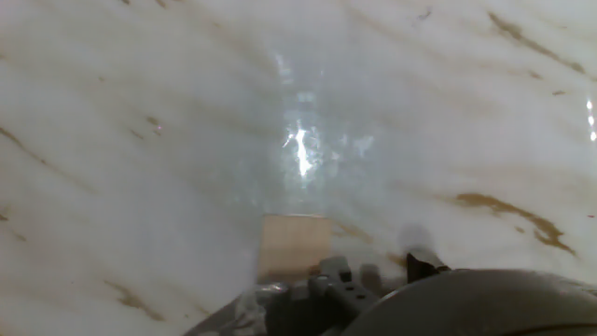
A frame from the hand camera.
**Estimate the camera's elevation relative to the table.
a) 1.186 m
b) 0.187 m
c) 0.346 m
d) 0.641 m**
c

